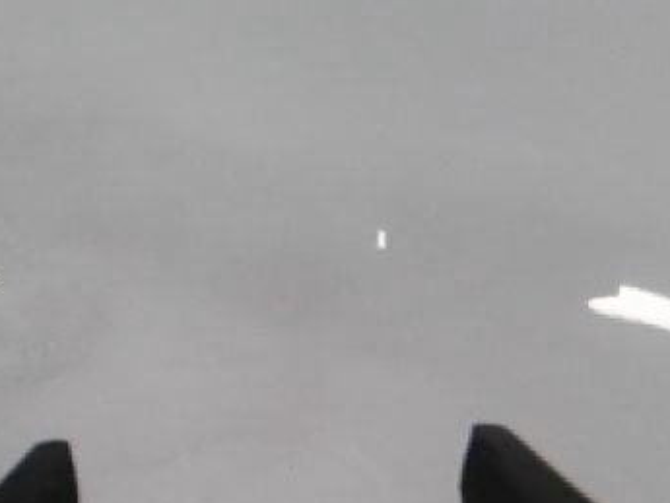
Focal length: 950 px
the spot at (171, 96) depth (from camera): 32.6cm
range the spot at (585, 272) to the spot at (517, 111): 5.6cm
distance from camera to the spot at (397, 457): 32.9cm
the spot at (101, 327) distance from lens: 34.1cm
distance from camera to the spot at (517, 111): 30.9cm
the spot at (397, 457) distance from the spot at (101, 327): 11.5cm
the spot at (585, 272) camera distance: 31.1cm
